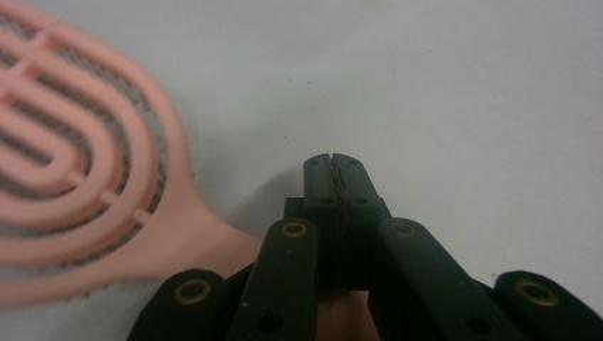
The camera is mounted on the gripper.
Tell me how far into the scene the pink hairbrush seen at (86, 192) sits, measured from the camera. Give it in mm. 79mm.
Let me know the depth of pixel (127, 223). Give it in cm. 8.2cm.
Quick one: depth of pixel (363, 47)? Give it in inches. 5.9in.
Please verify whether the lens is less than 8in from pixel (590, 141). Yes.
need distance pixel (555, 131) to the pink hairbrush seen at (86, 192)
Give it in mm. 187mm.
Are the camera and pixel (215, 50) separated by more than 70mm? Yes.
